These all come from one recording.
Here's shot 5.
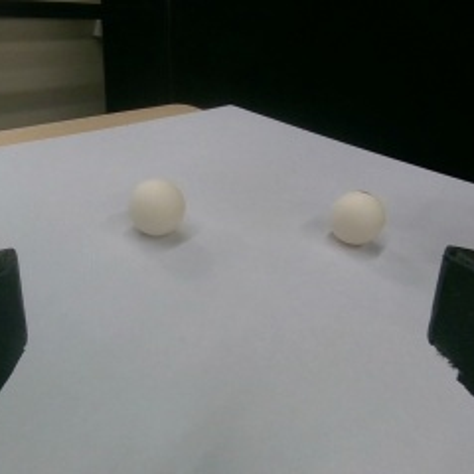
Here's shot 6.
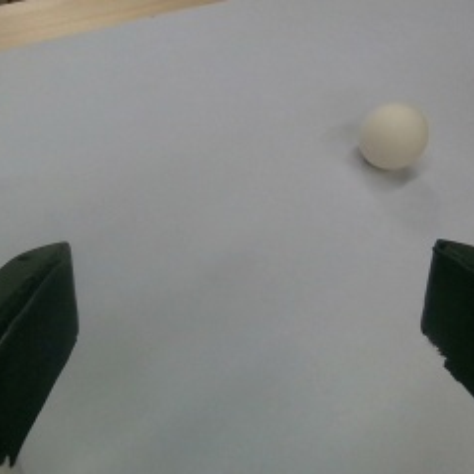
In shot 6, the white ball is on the right.
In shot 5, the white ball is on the left.
